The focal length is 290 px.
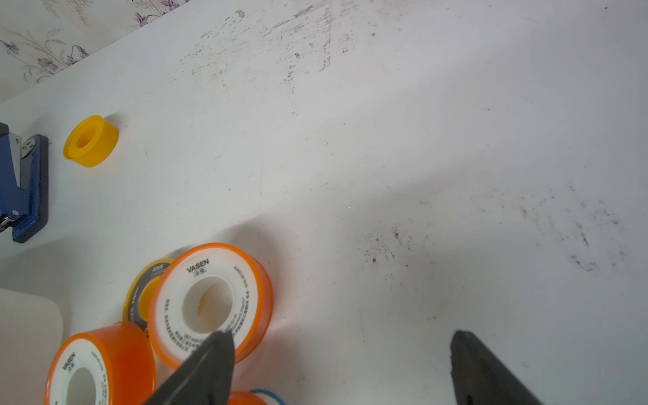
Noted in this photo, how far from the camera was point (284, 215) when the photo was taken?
23.3 cm

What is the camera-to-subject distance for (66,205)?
33.1cm

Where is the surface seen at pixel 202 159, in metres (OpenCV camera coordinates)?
(-0.118, -0.040, 0.287)

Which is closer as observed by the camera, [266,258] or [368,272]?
[368,272]

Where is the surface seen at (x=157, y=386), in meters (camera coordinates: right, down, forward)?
(-0.111, 0.113, 0.208)

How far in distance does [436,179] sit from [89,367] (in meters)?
0.252

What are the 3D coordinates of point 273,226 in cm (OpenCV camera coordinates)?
(-3.9, 1.7, 23.2)

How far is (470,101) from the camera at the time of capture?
21.4 centimetres

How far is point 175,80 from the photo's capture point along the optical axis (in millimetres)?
357

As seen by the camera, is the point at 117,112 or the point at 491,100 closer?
the point at 491,100

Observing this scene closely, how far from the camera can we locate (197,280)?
200 mm

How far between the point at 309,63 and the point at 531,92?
0.641 feet

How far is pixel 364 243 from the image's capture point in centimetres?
20.2

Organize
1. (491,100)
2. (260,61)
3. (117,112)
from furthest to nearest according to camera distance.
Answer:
(117,112), (260,61), (491,100)

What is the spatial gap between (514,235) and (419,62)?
15.3 cm

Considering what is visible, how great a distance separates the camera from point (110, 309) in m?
0.255

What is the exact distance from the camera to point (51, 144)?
1.291 feet

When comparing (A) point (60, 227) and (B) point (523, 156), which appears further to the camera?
(A) point (60, 227)

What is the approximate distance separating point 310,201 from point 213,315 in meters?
0.099

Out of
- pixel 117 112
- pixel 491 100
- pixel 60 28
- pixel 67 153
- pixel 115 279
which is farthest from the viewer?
pixel 60 28

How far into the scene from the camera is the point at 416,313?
0.177m

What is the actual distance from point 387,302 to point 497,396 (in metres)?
0.115

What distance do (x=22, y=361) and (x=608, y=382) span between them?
1.183 ft
